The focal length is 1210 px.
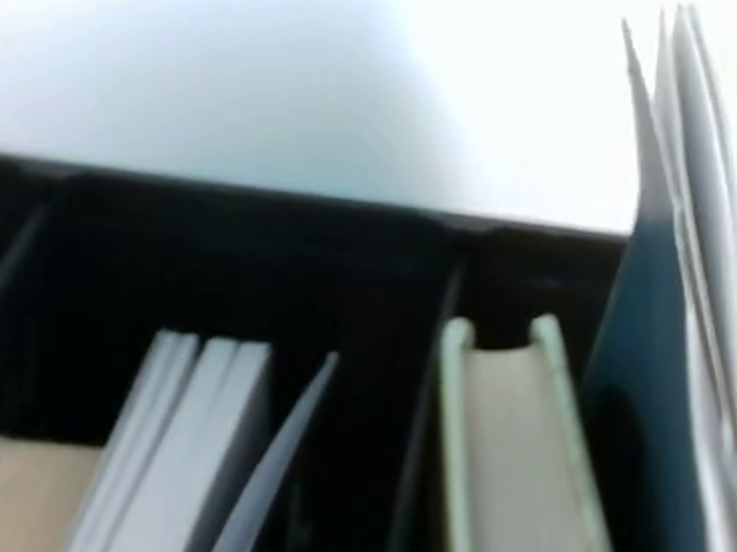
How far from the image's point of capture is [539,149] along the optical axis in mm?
236

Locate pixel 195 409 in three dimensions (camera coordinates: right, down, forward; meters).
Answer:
(-0.032, 0.025, 0.226)

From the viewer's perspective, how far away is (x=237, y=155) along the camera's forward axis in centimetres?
24.3

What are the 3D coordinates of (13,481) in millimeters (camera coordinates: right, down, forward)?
(-66, 38, 223)

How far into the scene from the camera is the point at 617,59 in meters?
0.225

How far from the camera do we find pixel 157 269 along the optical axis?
251 millimetres

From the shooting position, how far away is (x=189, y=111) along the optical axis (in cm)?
23.9

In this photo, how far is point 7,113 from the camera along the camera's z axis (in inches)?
9.56

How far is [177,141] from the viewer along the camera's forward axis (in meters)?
0.242

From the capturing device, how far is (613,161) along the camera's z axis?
0.236 m

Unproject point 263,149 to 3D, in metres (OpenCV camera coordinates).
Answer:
(-0.021, -0.025, 0.242)

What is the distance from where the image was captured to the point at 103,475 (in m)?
0.211
